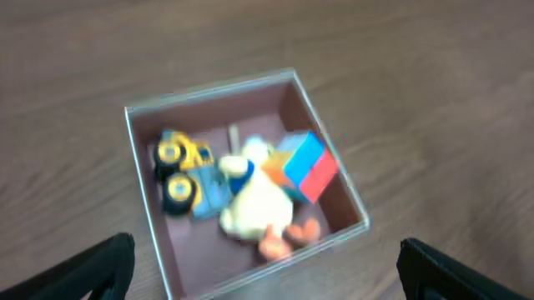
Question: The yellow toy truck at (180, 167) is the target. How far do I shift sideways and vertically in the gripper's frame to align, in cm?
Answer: left 9.1 / down 6.9

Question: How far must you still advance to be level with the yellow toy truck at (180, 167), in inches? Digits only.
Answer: 7.0

